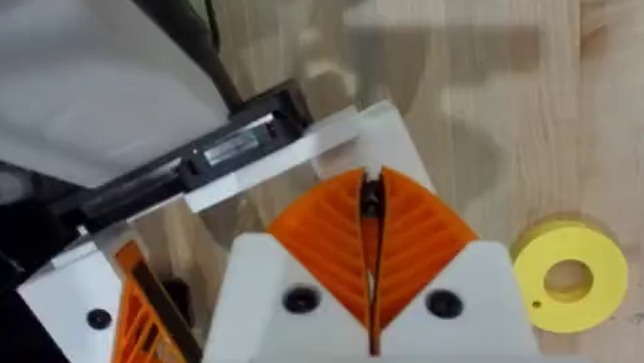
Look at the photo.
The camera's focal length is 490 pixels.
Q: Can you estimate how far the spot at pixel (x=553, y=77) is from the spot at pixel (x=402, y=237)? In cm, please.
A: ~24.2 centimetres.
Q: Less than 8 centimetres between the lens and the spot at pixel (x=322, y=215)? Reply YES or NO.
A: NO.
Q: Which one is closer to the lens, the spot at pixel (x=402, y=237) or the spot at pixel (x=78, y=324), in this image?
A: The spot at pixel (x=402, y=237).
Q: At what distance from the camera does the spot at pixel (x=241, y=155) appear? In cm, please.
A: ~18.0 centimetres.
